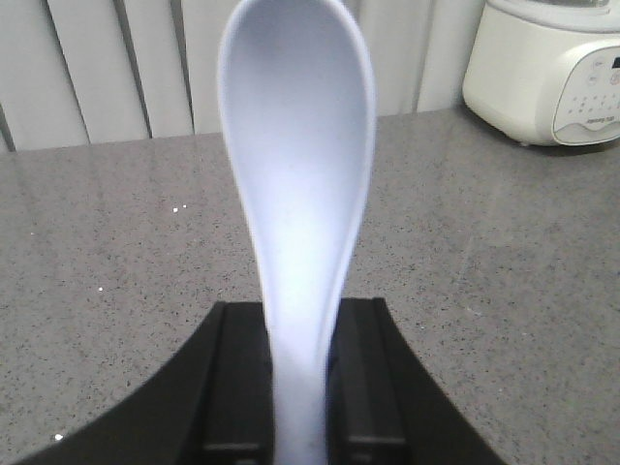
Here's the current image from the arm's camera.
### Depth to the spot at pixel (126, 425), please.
6.9 centimetres

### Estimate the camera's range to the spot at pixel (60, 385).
36.9 centimetres

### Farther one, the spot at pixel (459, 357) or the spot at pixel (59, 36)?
the spot at pixel (59, 36)

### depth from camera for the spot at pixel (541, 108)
62.7 centimetres

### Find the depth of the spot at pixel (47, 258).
48.6 centimetres

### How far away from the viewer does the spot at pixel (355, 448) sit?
7.4 centimetres

